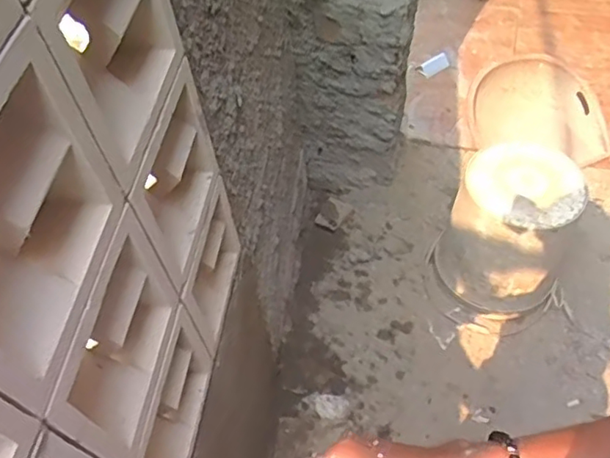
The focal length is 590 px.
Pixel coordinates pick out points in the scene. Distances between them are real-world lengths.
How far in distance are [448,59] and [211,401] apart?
160.5 centimetres

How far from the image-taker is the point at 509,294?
4.531 feet

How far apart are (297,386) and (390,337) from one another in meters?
0.258

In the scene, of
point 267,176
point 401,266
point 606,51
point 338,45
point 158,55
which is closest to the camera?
point 158,55

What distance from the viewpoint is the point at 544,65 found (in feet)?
6.019

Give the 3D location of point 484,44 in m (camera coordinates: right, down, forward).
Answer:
(0.621, -0.640, 2.043)

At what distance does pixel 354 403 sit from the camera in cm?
137.0

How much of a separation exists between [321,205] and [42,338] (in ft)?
4.208

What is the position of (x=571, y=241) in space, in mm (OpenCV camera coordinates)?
(688, 33, 1521)

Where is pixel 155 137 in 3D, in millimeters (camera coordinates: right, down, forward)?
(-148, -90, 582)

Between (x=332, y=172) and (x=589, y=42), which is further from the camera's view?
(x=589, y=42)

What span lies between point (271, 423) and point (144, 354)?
76.1 centimetres

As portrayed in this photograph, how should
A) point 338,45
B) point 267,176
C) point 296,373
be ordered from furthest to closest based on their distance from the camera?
point 296,373 → point 338,45 → point 267,176

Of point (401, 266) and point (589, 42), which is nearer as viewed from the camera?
point (401, 266)

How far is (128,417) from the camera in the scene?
0.601m

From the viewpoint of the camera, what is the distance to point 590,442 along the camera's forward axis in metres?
0.435

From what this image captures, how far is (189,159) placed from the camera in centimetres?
72.0

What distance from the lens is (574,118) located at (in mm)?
1781

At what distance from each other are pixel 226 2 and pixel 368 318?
921mm

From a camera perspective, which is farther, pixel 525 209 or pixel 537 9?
pixel 537 9

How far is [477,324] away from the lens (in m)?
1.447

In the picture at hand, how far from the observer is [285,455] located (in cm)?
130.9

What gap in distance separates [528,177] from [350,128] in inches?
17.78
